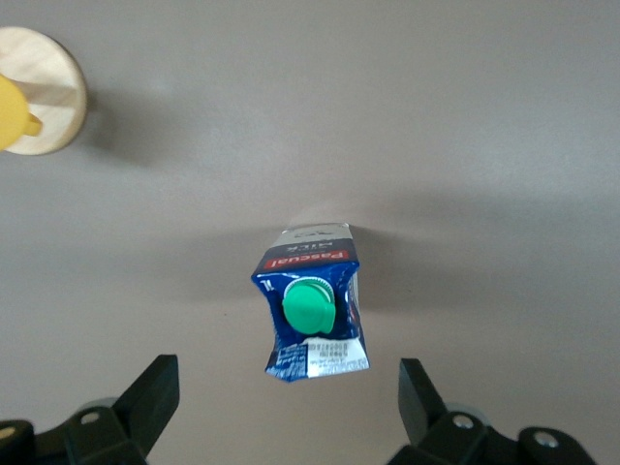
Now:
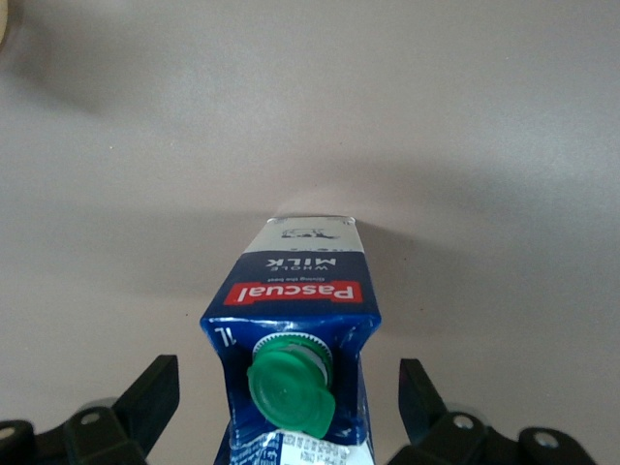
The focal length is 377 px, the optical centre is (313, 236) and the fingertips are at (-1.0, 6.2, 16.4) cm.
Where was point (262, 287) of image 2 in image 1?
[285, 259]
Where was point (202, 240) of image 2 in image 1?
[233, 253]
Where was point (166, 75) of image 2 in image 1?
[198, 133]
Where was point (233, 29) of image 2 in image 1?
[245, 96]
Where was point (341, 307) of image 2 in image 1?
[335, 261]
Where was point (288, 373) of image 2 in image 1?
[306, 297]
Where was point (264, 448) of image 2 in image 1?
[297, 354]
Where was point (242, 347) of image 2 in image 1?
[278, 290]
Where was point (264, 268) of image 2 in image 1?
[286, 251]
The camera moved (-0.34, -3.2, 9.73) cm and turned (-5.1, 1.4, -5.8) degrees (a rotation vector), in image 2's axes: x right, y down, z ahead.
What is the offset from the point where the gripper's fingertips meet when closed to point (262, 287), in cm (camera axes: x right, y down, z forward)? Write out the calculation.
Match in image 1: (285, 259)
Lens distortion: small
With the camera's turn undone = (285, 259) rotated by (5.1, -1.4, 5.8) degrees = (275, 222)
Disparity in y = 222 - 287 = -65 px
Pixels from centre = 222 - 236 = -14 px
Depth = (focal length * move down - pixels from centre * move ahead) / disparity = (377 * (-3.2) - (-14) * 9.73) / (-65) = (-1206.4 - (-136.22)) / (-65) = -1070.18 / (-65) = 16.5 cm
Right of the camera = (x - centre x) * depth / focal length = (262 - 313) * 16.5 / 377 = -2.2 cm
Down from the camera = (y - centre y) * depth / focal length = (287 - 236) * 16.5 / 377 = 2.2 cm
From the fingertips = (right, down, depth) - fingertips = (-2.2, 2.2, 16.5) - (-1.0, 6.2, 16.4) = (-1.2, -4.0, 0.1) cm
Between the fingers? no
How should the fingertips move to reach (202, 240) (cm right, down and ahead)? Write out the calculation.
Match in image 1: (233, 253)
Lens distortion: small
With the camera's turn undone = (233, 253) rotated by (5.1, -1.4, 5.8) degrees = (224, 211)
Disparity in y = 211 - 240 = -29 px
Pixels from centre = 211 - 236 = -25 px
Depth = (focal length * move down - pixels from centre * move ahead) / disparity = (377 * (-3.2) - (-25) * 9.73) / (-29) = (-1206.4 - (-243.25)) / (-29) = -963.15 / (-29) = 33.2 cm
Right of the camera = (x - centre x) * depth / focal length = (202 - 313) * 33.2 / 377 = -9.8 cm
Down from the camera = (y - centre y) * depth / focal length = (240 - 236) * 33.2 / 377 = 0.4 cm
From the fingertips = (right, down, depth) - fingertips = (-9.8, 0.4, 33.2) - (-1.0, 6.2, 16.4) = (-8.8, -5.8, 16.8) cm
Between the fingers? no
